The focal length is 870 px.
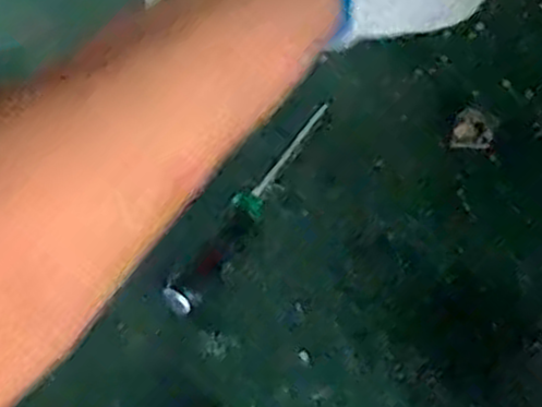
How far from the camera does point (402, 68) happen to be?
787 mm

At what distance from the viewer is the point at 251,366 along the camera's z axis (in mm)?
619

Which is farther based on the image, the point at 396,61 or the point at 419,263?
the point at 396,61

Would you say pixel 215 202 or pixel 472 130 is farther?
pixel 472 130

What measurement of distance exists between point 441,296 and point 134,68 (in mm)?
401

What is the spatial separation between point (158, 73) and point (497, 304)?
411 millimetres

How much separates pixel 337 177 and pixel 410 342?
155 millimetres

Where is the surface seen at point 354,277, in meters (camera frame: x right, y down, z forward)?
(0.065, 0.058, 0.679)

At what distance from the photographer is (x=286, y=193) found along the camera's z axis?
0.711m

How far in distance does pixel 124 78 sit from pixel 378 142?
43.9 cm

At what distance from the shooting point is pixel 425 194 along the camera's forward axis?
72.4cm

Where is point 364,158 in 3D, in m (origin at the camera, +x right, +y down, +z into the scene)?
(0.079, -0.038, 0.739)

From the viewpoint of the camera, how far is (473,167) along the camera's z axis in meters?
0.741

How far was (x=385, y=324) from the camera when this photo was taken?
656 mm

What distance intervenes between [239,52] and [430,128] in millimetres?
437

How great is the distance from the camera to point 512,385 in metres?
0.624

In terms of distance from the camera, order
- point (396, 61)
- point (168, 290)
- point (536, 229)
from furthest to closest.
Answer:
point (396, 61), point (536, 229), point (168, 290)

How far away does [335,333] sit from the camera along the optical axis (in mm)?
645

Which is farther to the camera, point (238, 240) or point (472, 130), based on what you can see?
point (472, 130)

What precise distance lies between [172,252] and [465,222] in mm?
238

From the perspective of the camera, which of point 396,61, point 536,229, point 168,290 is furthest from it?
point 396,61

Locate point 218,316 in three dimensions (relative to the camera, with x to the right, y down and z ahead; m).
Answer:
(-0.038, 0.083, 0.638)

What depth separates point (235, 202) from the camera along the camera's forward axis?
0.693 meters
